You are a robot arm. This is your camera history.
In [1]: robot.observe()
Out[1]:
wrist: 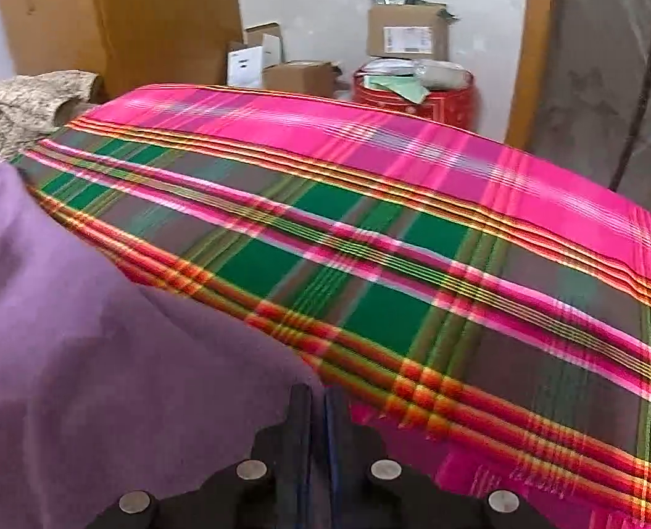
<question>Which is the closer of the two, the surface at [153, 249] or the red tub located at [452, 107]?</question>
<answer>the surface at [153, 249]</answer>
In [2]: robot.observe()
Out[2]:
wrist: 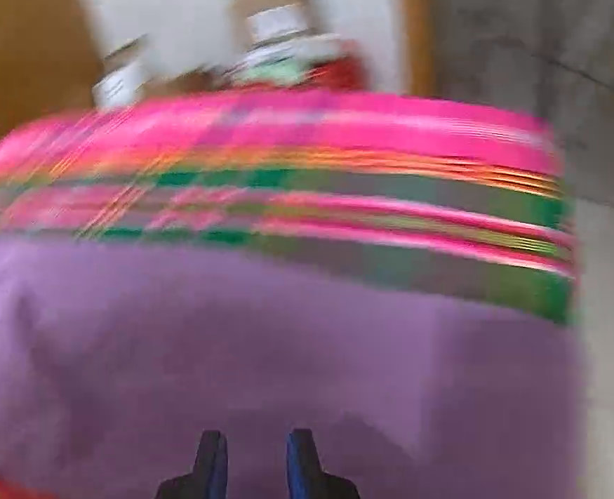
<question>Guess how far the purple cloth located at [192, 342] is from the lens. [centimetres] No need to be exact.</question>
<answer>18 cm</answer>
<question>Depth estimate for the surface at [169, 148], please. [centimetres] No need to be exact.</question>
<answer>36 cm</answer>
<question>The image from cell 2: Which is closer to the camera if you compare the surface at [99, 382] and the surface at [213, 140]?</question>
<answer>the surface at [99, 382]</answer>
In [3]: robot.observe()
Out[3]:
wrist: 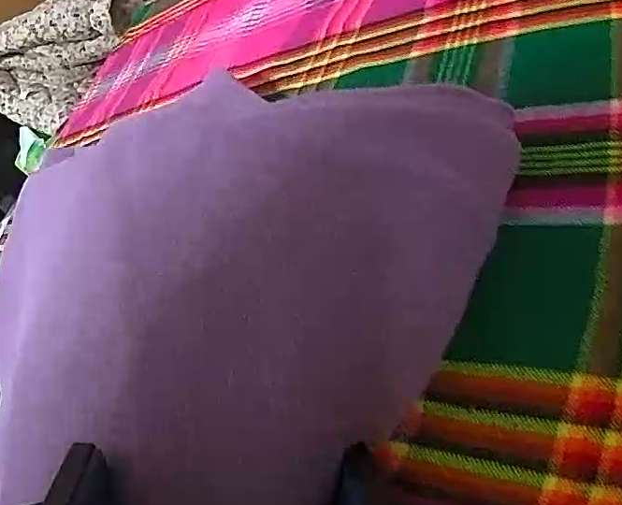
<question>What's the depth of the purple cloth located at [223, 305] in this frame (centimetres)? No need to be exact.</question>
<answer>13 cm</answer>
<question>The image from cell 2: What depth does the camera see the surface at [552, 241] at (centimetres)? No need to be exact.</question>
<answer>21 cm</answer>
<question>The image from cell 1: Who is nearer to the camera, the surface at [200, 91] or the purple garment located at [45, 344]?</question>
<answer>the purple garment located at [45, 344]</answer>
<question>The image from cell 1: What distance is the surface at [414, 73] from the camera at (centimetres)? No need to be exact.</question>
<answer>83 cm</answer>
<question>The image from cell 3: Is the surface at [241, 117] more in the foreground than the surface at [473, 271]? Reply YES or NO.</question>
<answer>NO</answer>
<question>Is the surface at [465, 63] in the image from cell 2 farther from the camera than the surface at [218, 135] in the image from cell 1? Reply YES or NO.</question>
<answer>YES</answer>
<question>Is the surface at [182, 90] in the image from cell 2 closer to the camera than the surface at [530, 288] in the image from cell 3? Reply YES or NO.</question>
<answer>NO</answer>
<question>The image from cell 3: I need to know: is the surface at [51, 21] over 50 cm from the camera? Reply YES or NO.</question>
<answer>YES</answer>
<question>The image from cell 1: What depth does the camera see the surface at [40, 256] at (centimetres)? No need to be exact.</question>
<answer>22 cm</answer>
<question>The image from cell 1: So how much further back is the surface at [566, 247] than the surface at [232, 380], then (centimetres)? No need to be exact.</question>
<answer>8 cm</answer>
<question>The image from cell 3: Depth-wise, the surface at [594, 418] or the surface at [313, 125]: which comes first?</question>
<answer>the surface at [594, 418]</answer>
